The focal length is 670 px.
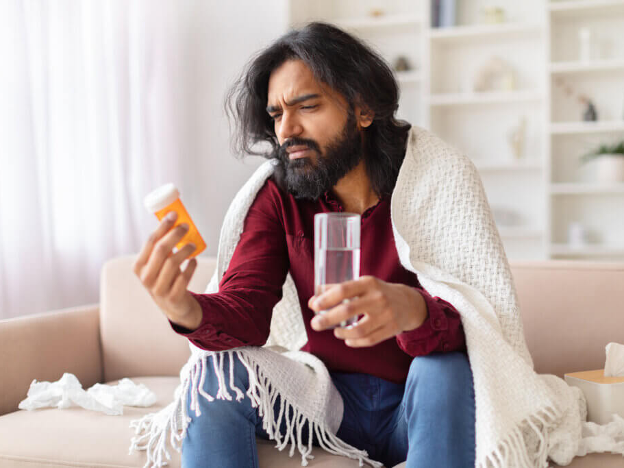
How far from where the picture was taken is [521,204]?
12.6 ft

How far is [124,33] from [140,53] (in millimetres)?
110

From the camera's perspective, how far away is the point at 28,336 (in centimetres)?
162

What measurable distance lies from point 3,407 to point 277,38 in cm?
104

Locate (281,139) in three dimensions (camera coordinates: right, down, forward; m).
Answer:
(-0.06, -0.20, 1.42)

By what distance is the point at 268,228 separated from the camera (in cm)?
144

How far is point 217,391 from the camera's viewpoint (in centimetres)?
113

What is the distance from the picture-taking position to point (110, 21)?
8.75 feet

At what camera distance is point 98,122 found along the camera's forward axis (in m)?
2.55

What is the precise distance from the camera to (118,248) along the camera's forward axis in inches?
105

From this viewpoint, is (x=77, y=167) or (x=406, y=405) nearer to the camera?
(x=406, y=405)

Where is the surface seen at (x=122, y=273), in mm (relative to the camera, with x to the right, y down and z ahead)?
(-540, 111, 1914)

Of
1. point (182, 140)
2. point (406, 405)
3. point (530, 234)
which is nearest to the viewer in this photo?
point (406, 405)

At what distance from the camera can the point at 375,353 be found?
52.3 inches

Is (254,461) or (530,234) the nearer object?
(254,461)

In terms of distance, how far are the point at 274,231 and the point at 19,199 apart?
1136 millimetres

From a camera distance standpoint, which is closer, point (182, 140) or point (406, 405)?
point (406, 405)

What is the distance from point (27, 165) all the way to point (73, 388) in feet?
3.13

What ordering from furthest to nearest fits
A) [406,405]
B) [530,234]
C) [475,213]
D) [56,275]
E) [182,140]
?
[530,234]
[182,140]
[56,275]
[475,213]
[406,405]

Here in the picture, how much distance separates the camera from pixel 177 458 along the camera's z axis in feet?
4.11

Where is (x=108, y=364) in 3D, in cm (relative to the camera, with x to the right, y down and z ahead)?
(-57, 36, 187)

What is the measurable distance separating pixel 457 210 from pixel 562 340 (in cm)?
47

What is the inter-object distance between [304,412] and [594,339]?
28.7 inches
